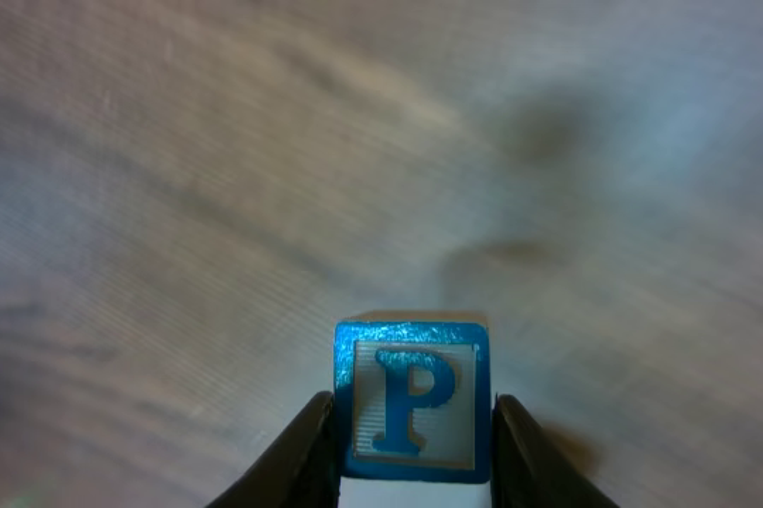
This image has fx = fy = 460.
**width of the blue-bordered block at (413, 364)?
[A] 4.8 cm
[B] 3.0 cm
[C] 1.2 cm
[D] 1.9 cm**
[B] 3.0 cm

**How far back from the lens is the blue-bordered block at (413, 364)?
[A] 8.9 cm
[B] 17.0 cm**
[A] 8.9 cm

